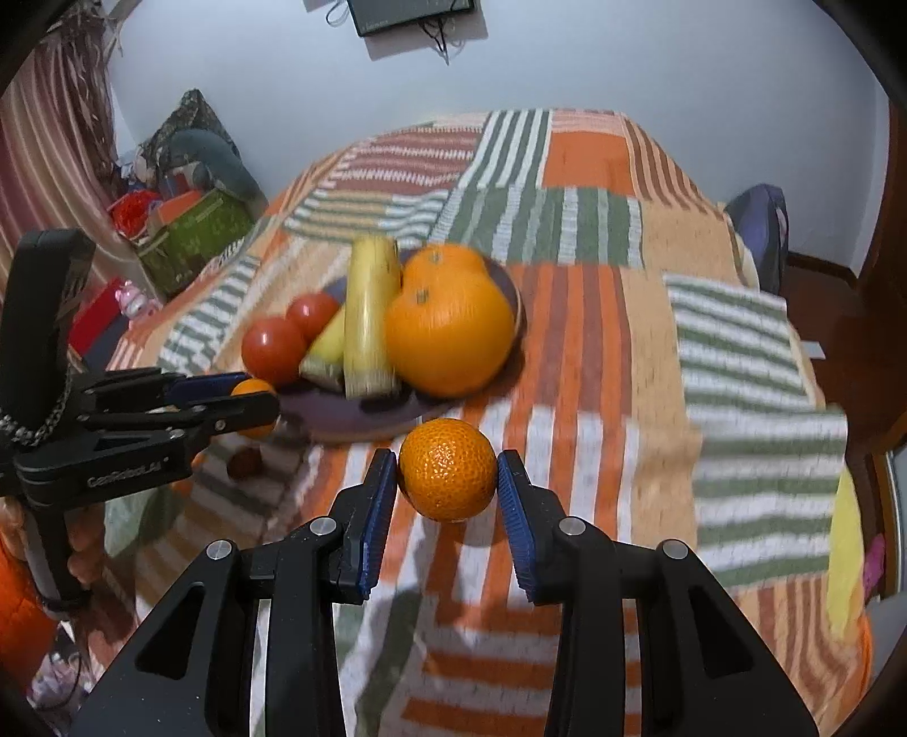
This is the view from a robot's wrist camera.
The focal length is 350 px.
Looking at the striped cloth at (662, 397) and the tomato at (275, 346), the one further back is the tomato.
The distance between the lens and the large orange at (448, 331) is 6.1 in.
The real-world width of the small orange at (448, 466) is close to 1.2 in.
